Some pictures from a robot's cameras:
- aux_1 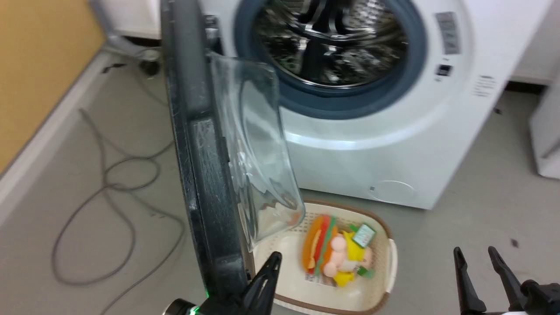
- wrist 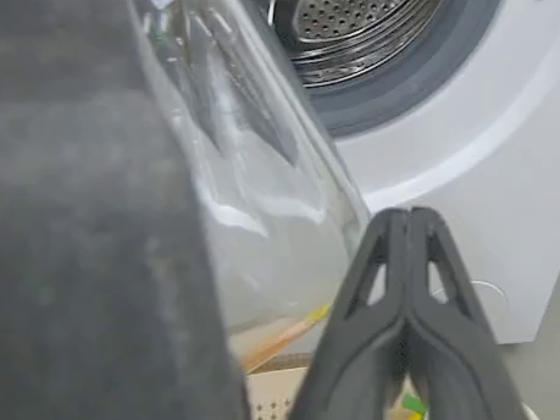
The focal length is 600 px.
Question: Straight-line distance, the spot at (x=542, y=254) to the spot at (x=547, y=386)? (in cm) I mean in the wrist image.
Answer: 19.2 centimetres

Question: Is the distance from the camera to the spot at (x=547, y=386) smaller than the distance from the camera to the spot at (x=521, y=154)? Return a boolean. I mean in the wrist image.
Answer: False

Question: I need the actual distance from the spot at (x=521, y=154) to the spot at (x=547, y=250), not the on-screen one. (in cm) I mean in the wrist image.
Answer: 14.1 centimetres

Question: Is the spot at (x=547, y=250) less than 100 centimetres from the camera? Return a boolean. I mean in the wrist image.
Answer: True

